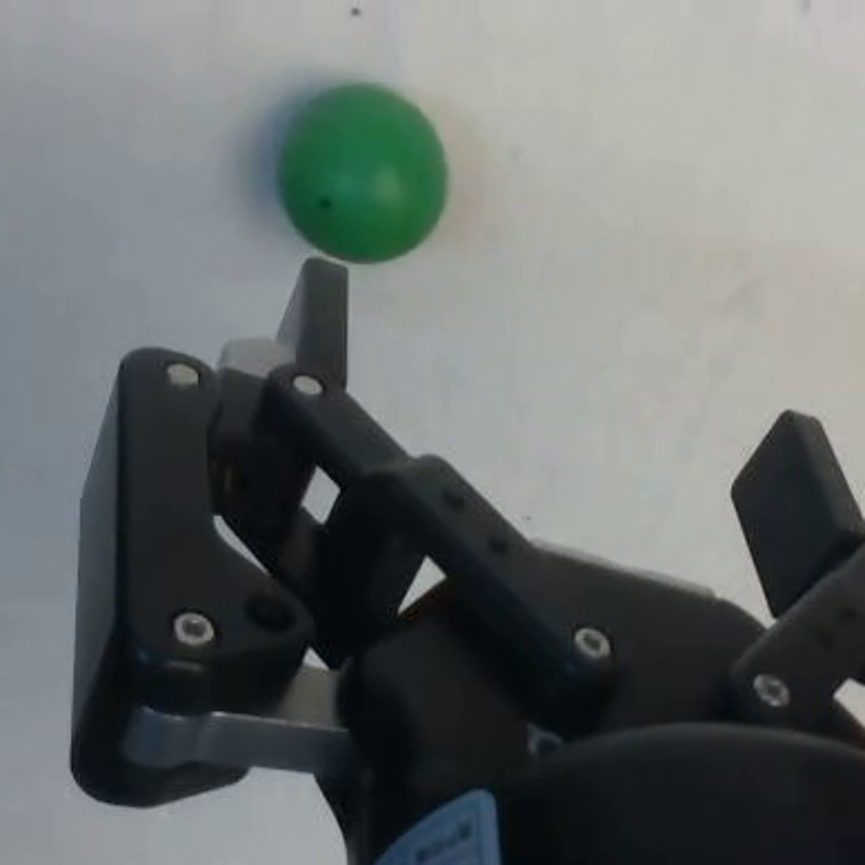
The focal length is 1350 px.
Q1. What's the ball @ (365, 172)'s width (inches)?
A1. My estimate is 1.7 inches.

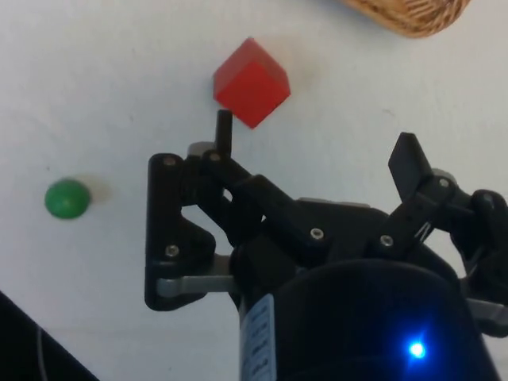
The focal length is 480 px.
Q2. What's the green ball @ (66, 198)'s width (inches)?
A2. My estimate is 1.8 inches.

